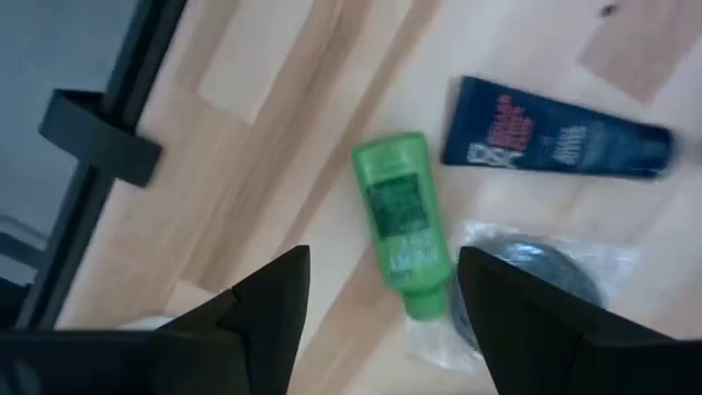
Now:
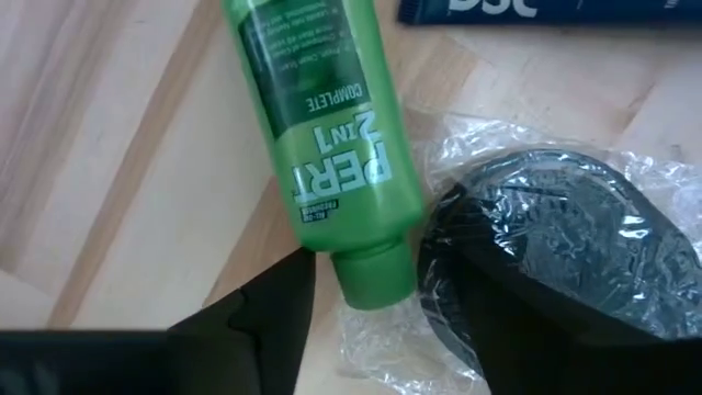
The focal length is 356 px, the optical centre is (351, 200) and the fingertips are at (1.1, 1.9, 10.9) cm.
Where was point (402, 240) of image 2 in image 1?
[439, 289]
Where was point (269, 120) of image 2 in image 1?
[378, 230]
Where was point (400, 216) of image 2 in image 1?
[439, 277]
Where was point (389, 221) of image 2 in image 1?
[434, 280]
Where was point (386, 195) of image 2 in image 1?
[433, 268]
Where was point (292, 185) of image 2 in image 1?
[388, 262]
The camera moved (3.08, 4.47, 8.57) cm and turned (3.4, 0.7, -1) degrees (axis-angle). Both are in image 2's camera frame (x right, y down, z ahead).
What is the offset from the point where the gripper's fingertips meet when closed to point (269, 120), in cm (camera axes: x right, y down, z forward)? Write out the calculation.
Same point in image 1: (378, 230)
Lens distortion: small
Corrected for the turn = (378, 230) rotated by (-3.4, -0.7, 1) degrees = (373, 252)
Parallax in y = 252 - 120 = 132 px
Pixels from centre = 252 - 200 = 52 px
Depth = (focal length · move down - pixels from centre · move ahead) / parallax = (356 · 4.47 - 52 · 8.57) / 132 = (1591.32 - 445.64) / 132 = 1145.68 / 132 = 8.7 cm
Right of the camera = (x - centre x) · depth / focal length = (269 - 351) · 8.7 / 356 = -2.0 cm
Down from the camera = (y - centre y) · depth / focal length = (120 - 200) · 8.7 / 356 = -2.0 cm
Offset = (right, down, depth) - fingertips = (-2.0, -2.0, 8.7) - (1.1, 1.9, 10.9) = (-3.1, -3.9, -2.2) cm
Between the fingers? no
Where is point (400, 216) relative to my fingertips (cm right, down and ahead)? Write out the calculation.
Same point in image 1: (439, 277)
Lens distortion: small
Corrected for the turn = (439, 277) rotated by (-3.4, -0.7, 1) degrees = (434, 301)
Parallax in y = 301 - 216 = 85 px
Pixels from centre = 301 - 200 = 101 px
Depth = (focal length · move down - pixels from centre · move ahead) / parallax = (356 · 4.47 - 101 · 8.57) / 85 = (1591.32 - 865.57) / 85 = 725.75 / 85 = 8.5 cm
Right of the camera = (x - centre x) · depth / focal length = (400 - 351) · 8.5 / 356 = 1.2 cm
Down from the camera = (y - centre y) · depth / focal length = (216 - 200) · 8.5 / 356 = 0.4 cm
Offset = (right, down, depth) - fingertips = (1.2, 0.4, 8.5) - (1.1, 1.9, 10.9) = (0.1, -1.5, -2.4) cm
Between the fingers? no
